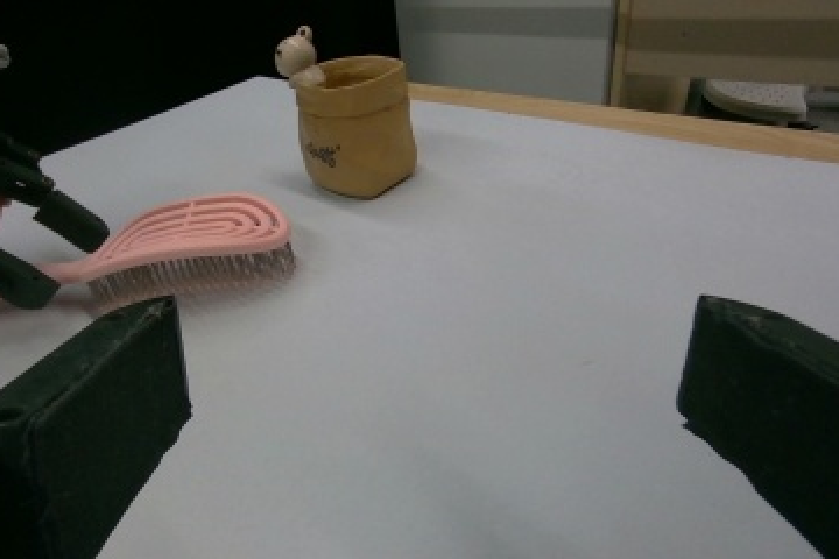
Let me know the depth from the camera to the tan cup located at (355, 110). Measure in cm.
31.0cm.
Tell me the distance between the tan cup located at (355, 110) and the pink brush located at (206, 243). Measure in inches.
4.8in.
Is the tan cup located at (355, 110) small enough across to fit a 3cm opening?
Nope.
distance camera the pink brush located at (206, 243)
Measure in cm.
26.6cm.
